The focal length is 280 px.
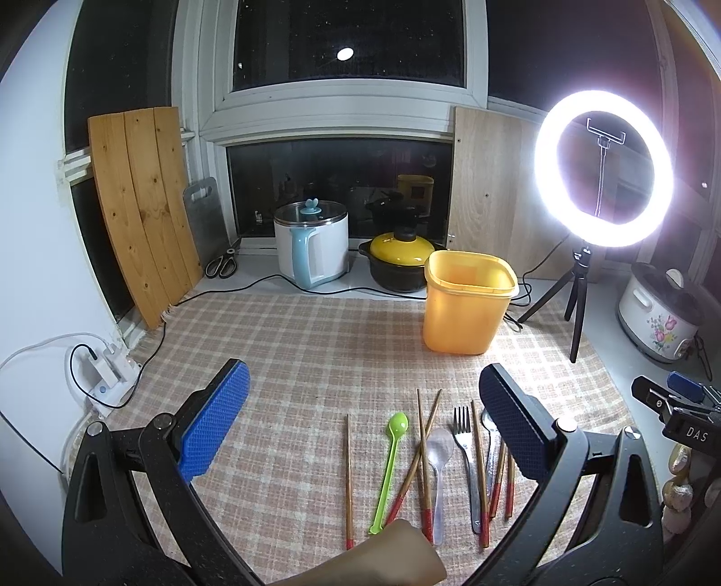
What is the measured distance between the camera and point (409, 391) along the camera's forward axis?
1.256 ft

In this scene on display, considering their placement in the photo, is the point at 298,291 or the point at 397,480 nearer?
the point at 397,480

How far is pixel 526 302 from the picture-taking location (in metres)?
0.572

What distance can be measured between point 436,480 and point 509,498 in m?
0.100

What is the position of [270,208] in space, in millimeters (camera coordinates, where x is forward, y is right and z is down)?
(759, -266, -222)

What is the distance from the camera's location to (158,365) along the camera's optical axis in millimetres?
387

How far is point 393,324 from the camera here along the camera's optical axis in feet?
1.679

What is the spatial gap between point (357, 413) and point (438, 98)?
2.138 feet

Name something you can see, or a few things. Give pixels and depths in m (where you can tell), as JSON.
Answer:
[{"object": "tabletop", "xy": [586, 316]}, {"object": "clear plastic spoon", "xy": [440, 469]}, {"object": "yellow bin", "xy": [469, 302], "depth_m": 0.374}, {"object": "checked cloth", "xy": [316, 361], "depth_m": 0.431}, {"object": "lone chopstick", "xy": [348, 478], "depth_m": 0.267}, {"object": "green spoon", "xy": [390, 469], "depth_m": 0.278}]

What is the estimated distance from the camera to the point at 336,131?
58.9 cm

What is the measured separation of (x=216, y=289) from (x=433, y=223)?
59.7cm

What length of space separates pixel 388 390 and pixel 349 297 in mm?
245

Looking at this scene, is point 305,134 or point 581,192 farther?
point 305,134

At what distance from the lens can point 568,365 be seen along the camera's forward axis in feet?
1.307

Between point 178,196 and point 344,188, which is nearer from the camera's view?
point 178,196

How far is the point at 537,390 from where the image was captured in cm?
36.3

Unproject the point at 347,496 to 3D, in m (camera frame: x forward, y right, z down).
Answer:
(0.248, -0.017, 0.239)

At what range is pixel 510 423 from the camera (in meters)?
0.077
